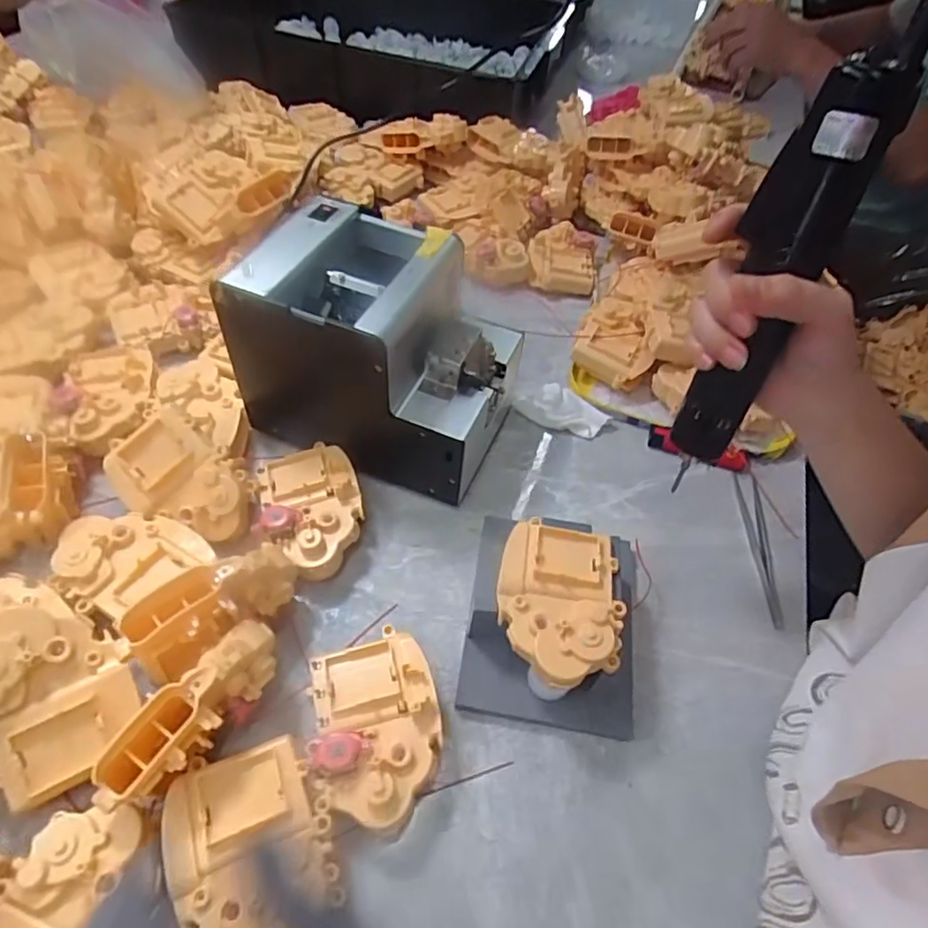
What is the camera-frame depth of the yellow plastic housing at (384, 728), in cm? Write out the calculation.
Edge pixels: (385, 626), (385, 831)
Actual size parallel to the image plane ≈ 11.7 cm
Apparent size = 831 - 626 = 205 px
Focal length ≈ 600 px
Depth = focal length × actual size / apparent size = 600 × 11.7 / 205 = 34.2 cm
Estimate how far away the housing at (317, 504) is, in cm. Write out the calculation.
Edge pixels: (317, 443), (317, 581)
Actual size parallel to the image plane ≈ 9.8 cm
Apparent size = 581 - 443 = 138 px
Depth = focal length × actual size / apparent size = 600 × 9.8 / 138 = 42.6 cm
